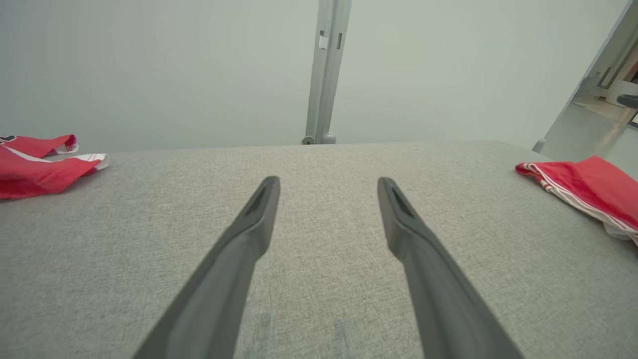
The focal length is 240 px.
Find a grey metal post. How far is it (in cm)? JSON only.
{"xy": [326, 70], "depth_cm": 60.8}
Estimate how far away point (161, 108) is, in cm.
53.4
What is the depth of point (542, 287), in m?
0.200
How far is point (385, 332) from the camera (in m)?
0.154
